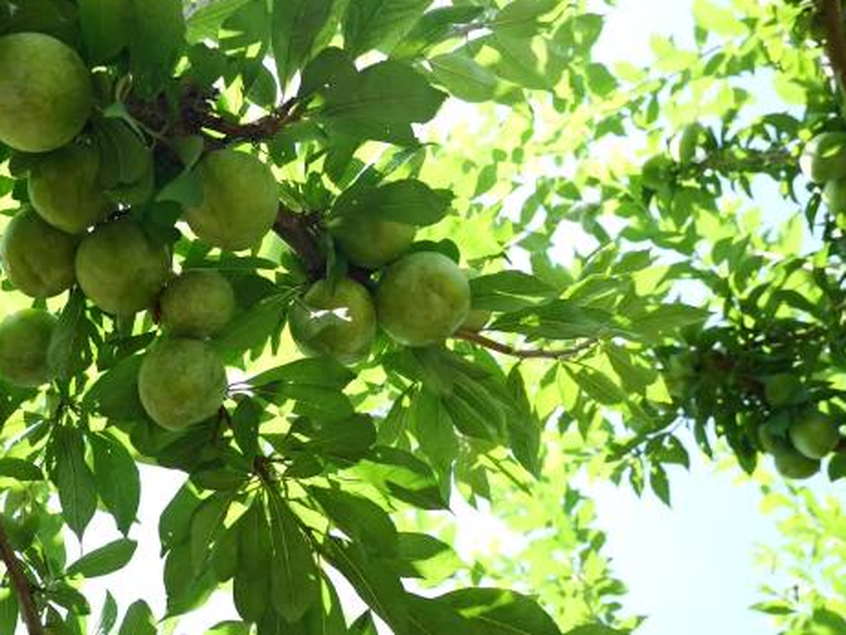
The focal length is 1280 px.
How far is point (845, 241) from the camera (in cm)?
87.6
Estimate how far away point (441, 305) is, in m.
0.484
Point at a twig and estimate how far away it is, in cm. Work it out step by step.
Pixel: (525, 351)
Opposite edges: (456, 336), (599, 342)
Size in the image = sqrt((599 - 456)**2 + (342 - 336)**2) = 143 px
Physical size ~ 6.2 cm
Depth = focal length * physical size / size in the image = 1280 * 6.2 / 143 = 55.5 cm
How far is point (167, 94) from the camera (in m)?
0.455
